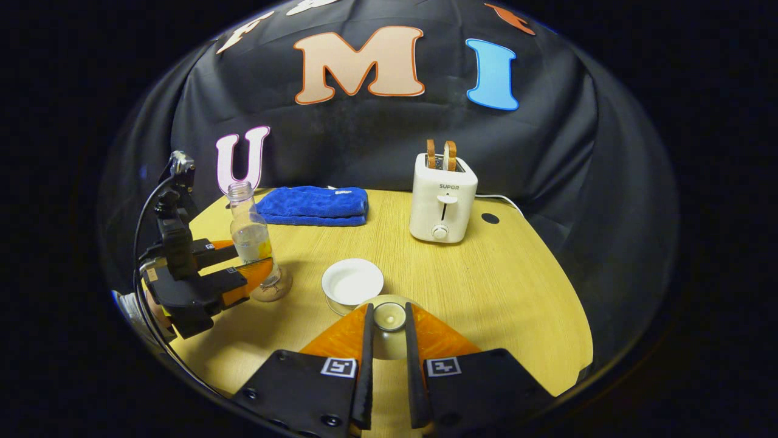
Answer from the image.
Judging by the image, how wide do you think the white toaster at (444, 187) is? Something like 11.9 centimeters.
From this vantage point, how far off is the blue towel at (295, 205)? 50.0 centimeters.
